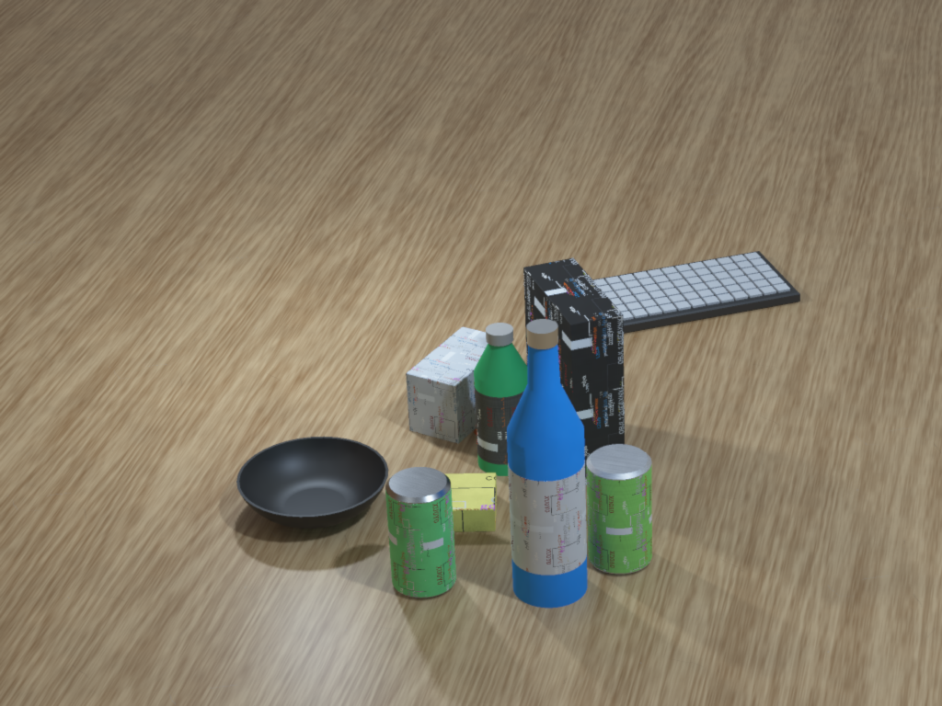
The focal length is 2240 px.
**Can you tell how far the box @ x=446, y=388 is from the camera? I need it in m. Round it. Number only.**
2.5

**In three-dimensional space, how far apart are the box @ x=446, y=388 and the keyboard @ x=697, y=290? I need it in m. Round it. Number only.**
0.4

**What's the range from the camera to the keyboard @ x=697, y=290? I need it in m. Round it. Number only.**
2.8

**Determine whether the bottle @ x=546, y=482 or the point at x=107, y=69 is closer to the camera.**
bottle @ x=546, y=482

